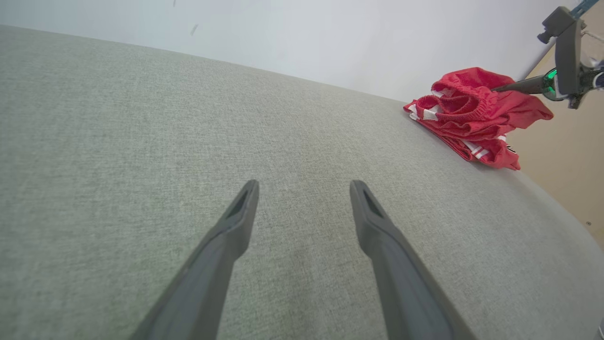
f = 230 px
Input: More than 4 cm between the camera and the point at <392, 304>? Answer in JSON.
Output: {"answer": true}
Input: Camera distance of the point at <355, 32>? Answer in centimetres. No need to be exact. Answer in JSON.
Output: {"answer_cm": 51}
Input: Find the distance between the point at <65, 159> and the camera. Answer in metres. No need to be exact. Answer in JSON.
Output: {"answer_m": 0.12}
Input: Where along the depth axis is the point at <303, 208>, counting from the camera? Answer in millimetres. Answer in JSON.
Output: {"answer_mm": 154}
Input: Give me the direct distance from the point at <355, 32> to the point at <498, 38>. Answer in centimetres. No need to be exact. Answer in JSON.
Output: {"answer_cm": 56}
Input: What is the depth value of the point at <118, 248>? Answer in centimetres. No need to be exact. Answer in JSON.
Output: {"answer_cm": 10}
